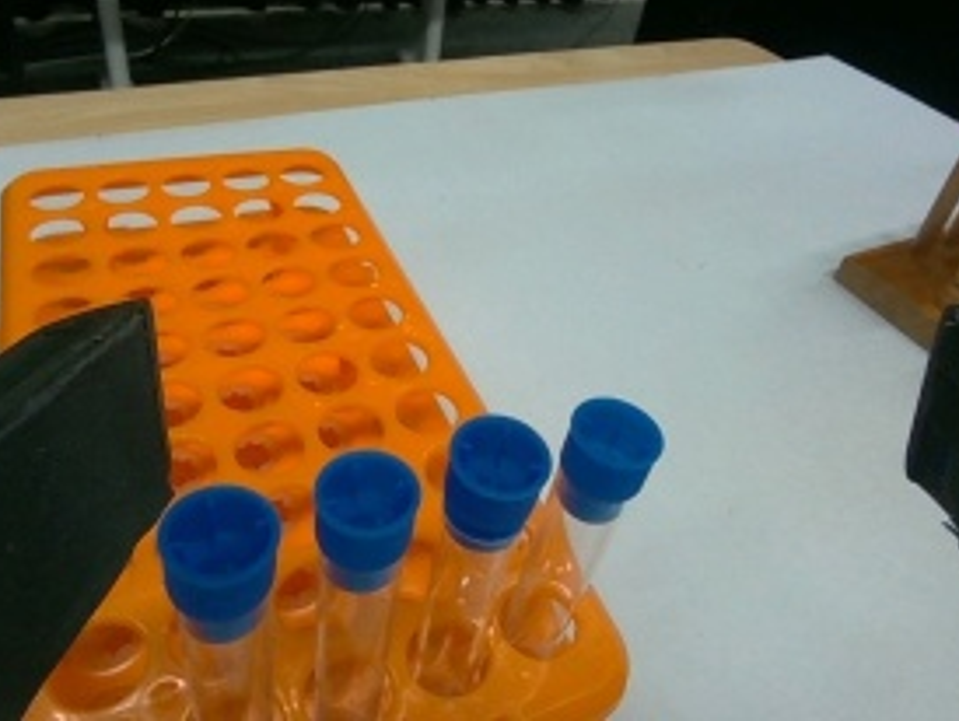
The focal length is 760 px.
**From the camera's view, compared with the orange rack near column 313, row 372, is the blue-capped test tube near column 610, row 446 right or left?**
right

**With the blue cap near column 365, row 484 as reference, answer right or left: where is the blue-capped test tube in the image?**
right

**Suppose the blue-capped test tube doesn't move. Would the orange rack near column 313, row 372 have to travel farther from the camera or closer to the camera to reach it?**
closer

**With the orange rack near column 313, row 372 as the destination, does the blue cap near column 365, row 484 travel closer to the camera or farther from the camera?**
farther

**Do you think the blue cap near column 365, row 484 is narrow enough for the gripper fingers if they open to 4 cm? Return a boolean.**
true

